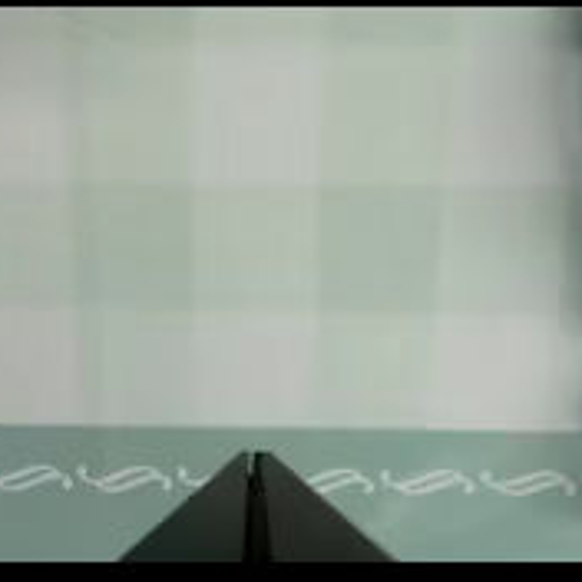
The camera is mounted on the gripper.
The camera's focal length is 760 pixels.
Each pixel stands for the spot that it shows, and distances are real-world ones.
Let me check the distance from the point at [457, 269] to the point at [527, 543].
approximately 10.9 cm
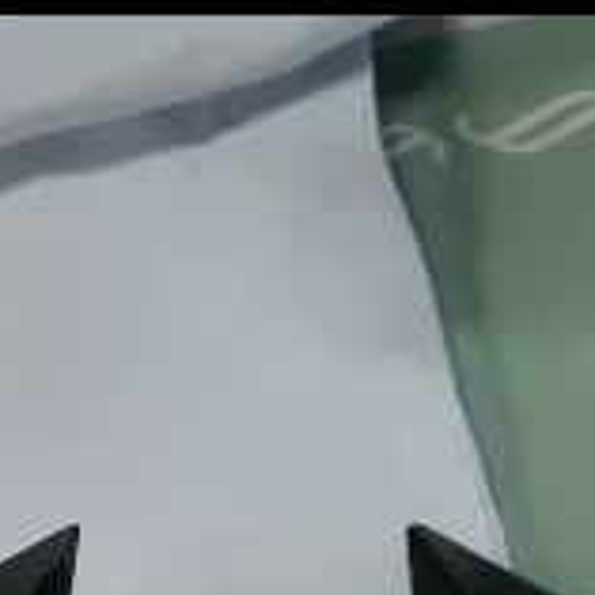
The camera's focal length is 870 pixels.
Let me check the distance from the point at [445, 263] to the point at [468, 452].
approximately 4.8 cm
